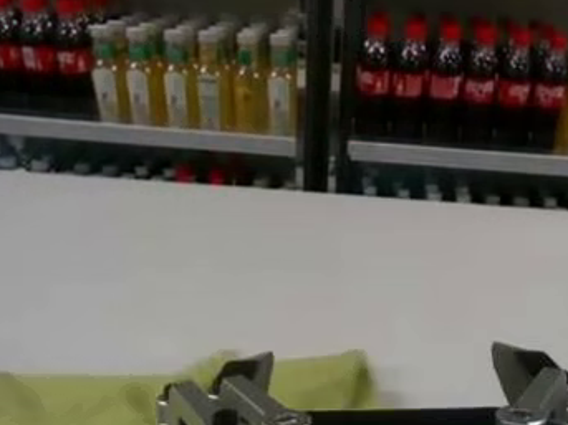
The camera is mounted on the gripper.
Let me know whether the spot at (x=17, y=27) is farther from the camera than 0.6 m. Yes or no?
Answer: Yes.
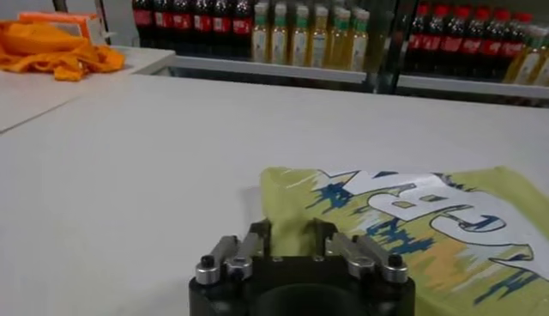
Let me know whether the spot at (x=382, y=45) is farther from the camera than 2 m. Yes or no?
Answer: No.
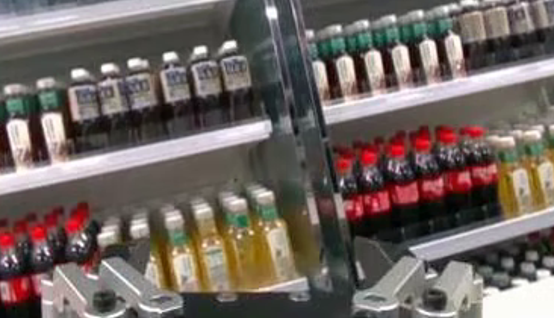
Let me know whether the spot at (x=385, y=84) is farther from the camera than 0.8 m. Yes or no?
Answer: Yes.
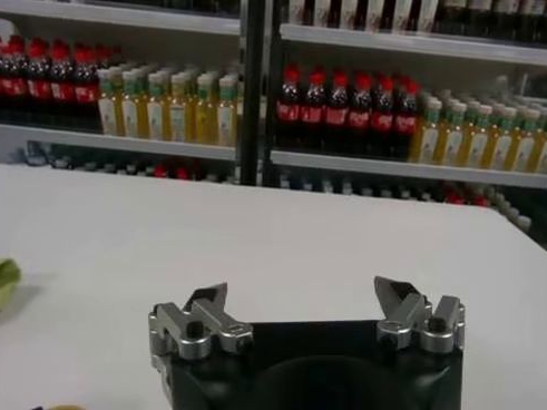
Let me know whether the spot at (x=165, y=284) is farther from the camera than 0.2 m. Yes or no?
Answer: Yes.
